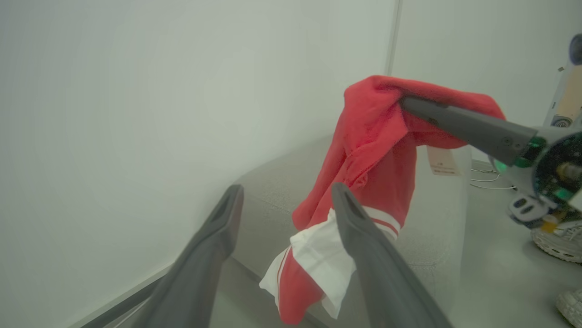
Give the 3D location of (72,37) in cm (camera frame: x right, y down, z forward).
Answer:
(-41.0, -25.2, 37.6)

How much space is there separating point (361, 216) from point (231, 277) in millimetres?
765

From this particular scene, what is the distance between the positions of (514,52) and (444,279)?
1.588m

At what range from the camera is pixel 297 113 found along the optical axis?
99.3 cm

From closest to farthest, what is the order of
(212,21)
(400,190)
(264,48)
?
1. (400,190)
2. (212,21)
3. (264,48)

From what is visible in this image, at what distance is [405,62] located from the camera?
1621 mm

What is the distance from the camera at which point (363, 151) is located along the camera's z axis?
0.512ft

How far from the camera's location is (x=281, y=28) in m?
0.764

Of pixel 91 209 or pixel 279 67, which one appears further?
pixel 279 67

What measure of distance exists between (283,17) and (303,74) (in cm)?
24.0

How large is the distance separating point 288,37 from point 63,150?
743mm

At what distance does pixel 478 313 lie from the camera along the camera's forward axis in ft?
1.992

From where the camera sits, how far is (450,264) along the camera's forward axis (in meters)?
0.373

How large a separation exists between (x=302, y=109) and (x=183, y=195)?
2.060 ft

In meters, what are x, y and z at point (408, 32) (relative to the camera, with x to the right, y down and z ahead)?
(0.816, -1.003, 1.540)

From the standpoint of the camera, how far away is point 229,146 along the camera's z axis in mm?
751

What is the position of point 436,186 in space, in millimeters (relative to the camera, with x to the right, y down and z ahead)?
(351, 32, 542)

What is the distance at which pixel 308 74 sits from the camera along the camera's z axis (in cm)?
97.8

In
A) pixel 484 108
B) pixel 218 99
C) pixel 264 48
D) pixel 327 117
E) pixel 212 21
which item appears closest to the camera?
pixel 484 108

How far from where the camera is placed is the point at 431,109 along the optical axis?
154mm

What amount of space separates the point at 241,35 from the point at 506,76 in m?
1.571

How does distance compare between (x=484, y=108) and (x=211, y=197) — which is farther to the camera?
(x=211, y=197)

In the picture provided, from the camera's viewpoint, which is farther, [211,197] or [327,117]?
[327,117]
